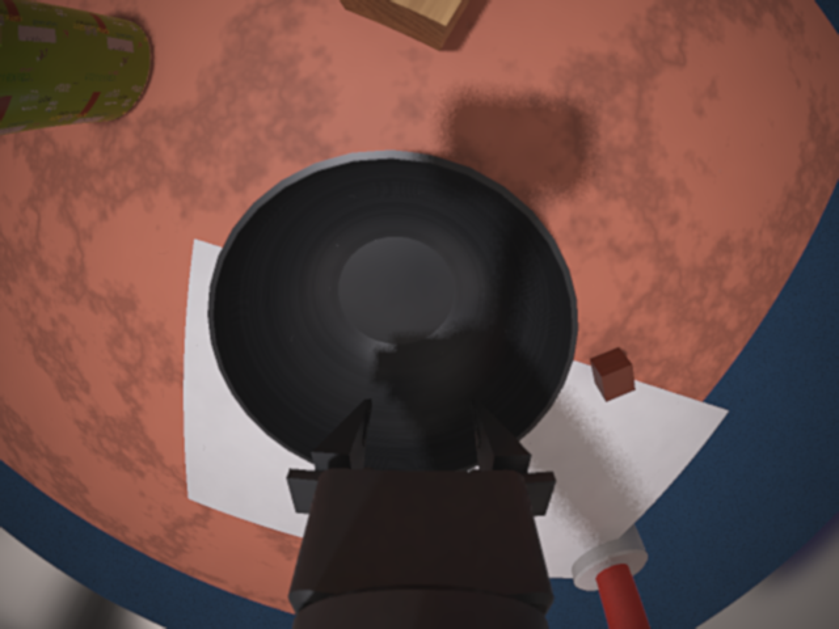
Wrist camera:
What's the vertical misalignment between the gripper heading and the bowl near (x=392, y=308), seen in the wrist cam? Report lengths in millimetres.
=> up by 18
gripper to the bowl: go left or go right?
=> left
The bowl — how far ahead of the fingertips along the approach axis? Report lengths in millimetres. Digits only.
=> 69
